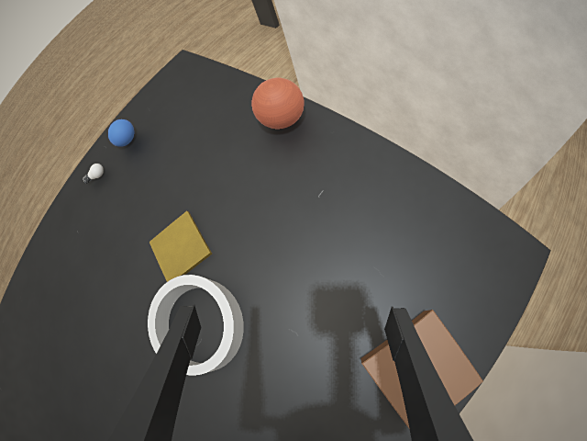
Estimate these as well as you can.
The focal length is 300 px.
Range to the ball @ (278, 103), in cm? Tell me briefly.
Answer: The ball @ (278, 103) sits about 27.9 centimetres away.
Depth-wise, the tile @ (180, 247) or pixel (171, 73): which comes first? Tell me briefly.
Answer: The tile @ (180, 247) is the nearer one.
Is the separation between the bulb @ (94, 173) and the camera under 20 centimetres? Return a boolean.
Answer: false
